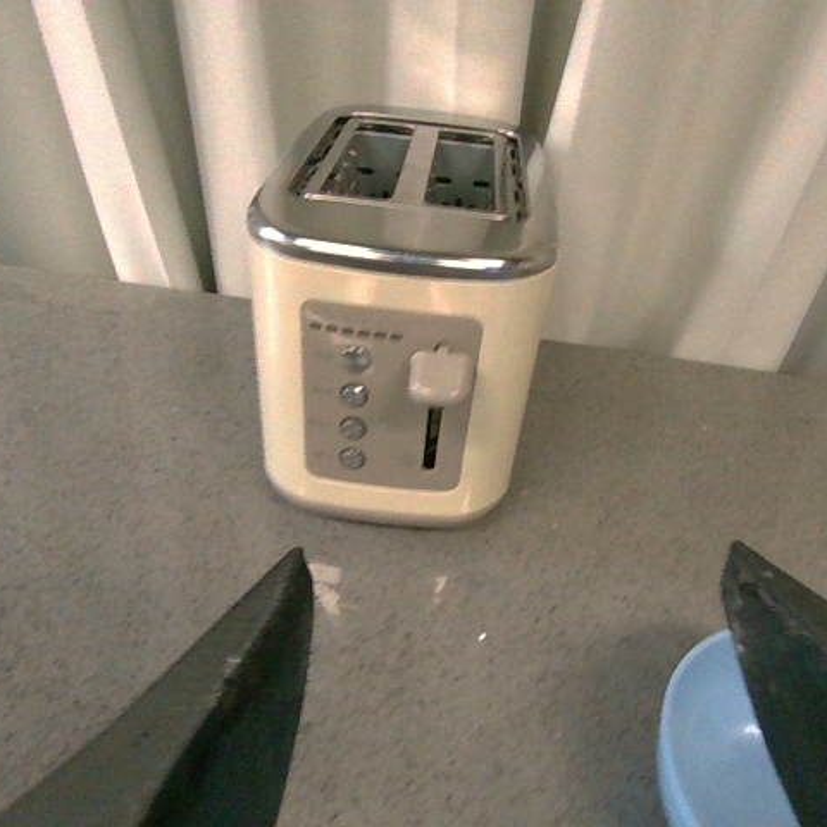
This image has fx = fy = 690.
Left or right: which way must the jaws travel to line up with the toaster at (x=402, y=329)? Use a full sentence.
With the gripper as reference, the toaster at (x=402, y=329) sits to the left.
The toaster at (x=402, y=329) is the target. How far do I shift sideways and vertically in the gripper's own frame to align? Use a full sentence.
In the end effector's frame, pointing the fingers straight at the toaster at (x=402, y=329) calls for a shift of 2.9 cm to the left and 6.0 cm down.
